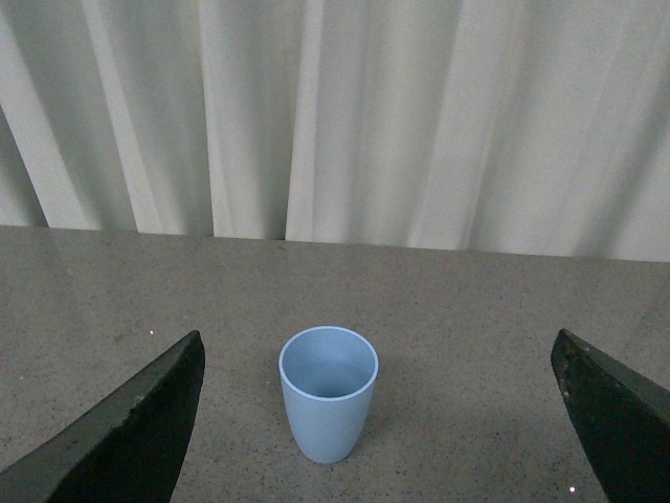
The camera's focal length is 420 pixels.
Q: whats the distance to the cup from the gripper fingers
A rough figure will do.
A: roughly 0.30 m
